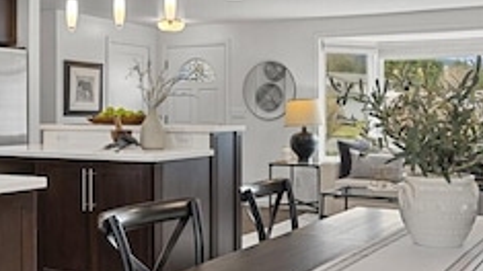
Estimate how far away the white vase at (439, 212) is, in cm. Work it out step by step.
Endpoints: (399, 210), (478, 210)
True size ≈ 24.7 cm
Size in pixels = 478 - 399 = 79 px
Focal length ≈ 690 px
Distance from the camera = focal length × true size / size in pixels = 690 × 24.7 / 79 = 215.7 cm
